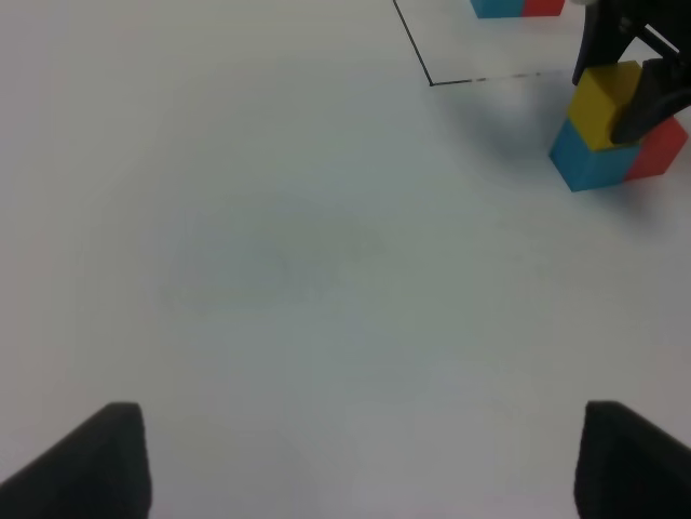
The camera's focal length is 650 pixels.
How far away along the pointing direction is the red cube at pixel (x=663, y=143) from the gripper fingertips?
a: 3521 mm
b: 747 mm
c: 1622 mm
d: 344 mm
d
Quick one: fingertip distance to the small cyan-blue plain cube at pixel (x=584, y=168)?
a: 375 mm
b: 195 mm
a
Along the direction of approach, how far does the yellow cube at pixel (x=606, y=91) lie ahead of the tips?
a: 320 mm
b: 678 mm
a
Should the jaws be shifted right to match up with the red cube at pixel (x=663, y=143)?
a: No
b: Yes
b
